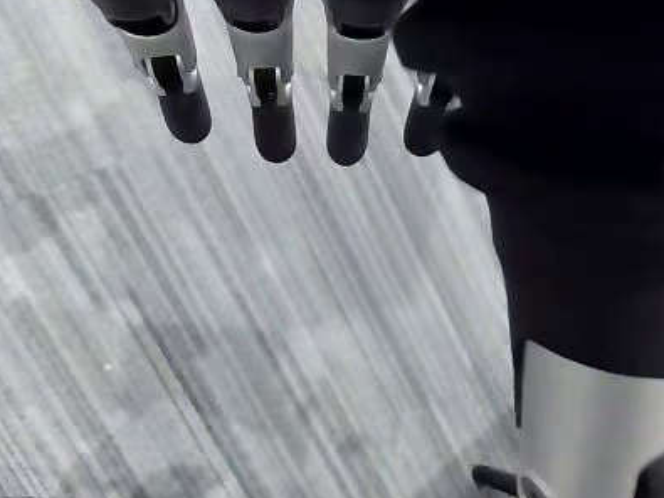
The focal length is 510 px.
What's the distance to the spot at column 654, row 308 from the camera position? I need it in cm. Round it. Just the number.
6

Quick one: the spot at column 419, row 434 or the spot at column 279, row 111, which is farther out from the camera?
spot at column 419, row 434

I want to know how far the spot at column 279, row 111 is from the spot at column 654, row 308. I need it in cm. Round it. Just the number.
14

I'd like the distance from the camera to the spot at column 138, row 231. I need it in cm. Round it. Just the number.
59

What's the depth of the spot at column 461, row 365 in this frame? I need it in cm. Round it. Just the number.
75

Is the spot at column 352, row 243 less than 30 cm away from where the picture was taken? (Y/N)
N.

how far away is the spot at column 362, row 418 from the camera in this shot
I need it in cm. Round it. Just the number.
69

